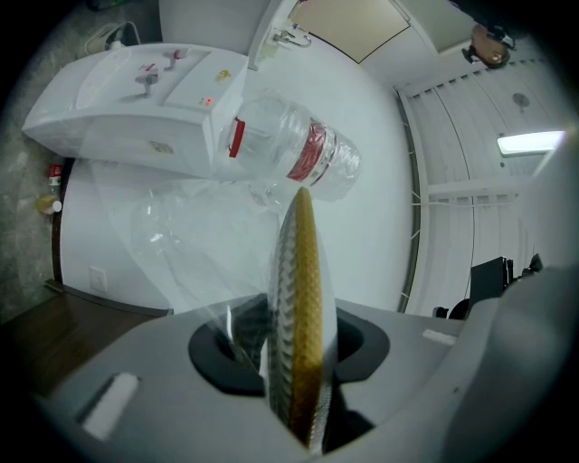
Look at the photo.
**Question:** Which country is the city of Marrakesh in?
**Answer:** Marrakesh is in Morocco.

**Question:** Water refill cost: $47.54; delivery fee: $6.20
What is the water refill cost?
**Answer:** The water refill cost is $47.54.

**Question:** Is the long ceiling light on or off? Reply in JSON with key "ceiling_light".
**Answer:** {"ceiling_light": "on"}

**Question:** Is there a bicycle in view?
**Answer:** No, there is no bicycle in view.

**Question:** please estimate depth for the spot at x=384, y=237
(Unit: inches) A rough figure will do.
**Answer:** About 36 inches

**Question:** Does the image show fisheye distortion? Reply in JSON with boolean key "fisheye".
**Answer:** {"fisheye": true}

